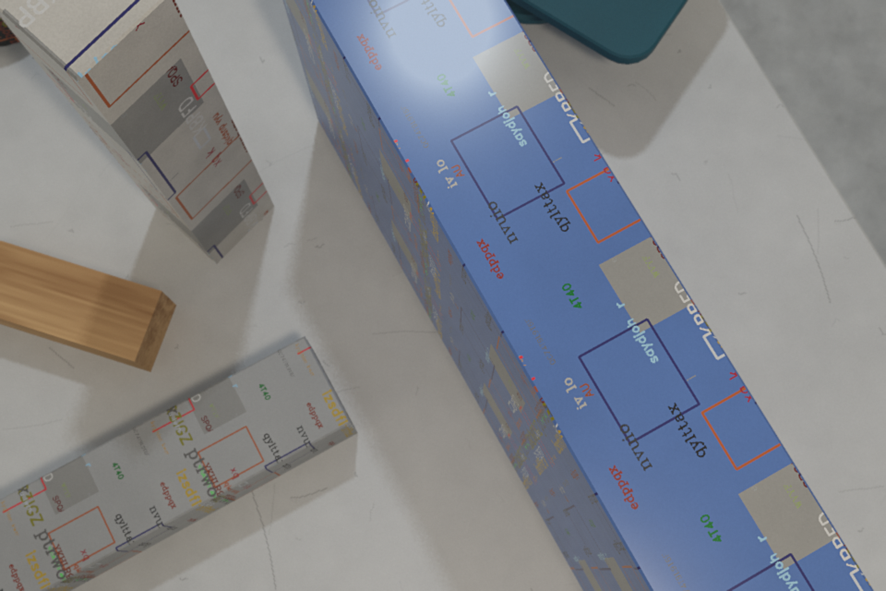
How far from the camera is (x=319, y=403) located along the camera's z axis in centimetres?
48.9

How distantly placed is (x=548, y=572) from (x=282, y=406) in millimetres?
142

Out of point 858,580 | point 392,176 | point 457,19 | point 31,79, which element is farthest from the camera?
point 31,79

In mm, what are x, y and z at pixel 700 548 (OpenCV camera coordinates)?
(75, 74, 327)

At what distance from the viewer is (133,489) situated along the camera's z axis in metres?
0.480

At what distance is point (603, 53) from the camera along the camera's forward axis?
1.661ft

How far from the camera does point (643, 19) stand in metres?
0.505

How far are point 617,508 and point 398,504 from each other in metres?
0.202

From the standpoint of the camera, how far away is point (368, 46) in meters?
0.367

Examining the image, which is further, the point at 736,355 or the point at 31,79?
the point at 31,79

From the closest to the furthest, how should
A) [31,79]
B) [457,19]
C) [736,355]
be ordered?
1. [457,19]
2. [736,355]
3. [31,79]

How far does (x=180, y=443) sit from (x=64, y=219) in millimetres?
141

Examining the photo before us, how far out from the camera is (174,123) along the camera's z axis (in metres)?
0.408

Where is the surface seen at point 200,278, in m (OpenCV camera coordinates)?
(-0.117, -0.008, 0.542)

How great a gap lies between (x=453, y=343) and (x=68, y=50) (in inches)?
8.45

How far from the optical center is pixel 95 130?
0.442 m

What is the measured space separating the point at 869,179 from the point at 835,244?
1.006 metres

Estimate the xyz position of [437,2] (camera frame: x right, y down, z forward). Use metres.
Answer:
(-0.002, -0.097, 0.370)

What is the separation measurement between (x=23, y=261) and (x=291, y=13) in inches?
7.12

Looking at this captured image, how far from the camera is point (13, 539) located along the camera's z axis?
0.476 m

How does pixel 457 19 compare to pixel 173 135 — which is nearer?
pixel 457 19

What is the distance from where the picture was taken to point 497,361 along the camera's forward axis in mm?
385

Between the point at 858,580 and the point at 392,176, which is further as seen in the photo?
the point at 392,176
